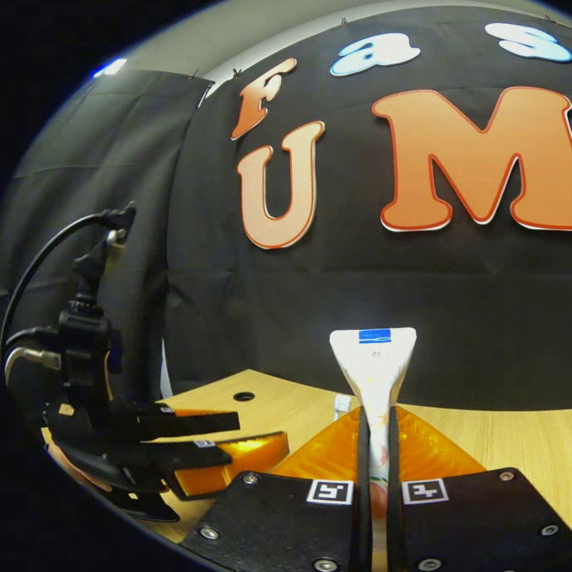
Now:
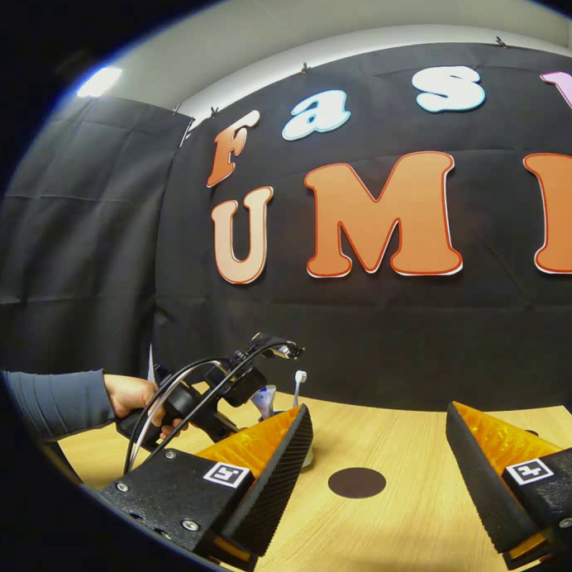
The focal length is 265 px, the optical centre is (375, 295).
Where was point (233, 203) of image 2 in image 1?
[266, 149]
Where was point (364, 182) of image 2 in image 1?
[462, 110]
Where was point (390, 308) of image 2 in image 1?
[509, 277]
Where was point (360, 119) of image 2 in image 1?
[435, 55]
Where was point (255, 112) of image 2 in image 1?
[290, 60]
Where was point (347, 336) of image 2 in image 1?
[440, 318]
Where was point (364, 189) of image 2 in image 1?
[464, 118]
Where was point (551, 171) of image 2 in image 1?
out of view
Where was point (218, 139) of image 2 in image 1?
[245, 91]
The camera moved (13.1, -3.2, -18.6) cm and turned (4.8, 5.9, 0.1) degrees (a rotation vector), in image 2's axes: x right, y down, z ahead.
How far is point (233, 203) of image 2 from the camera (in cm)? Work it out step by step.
Match in image 1: (266, 149)
Lens distortion: too large to triangulate
Depth by eye ≈ 70.9 cm
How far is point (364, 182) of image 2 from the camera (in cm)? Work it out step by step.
Match in image 1: (462, 110)
Lens distortion: too large to triangulate
Depth by eye ≈ 54.5 cm
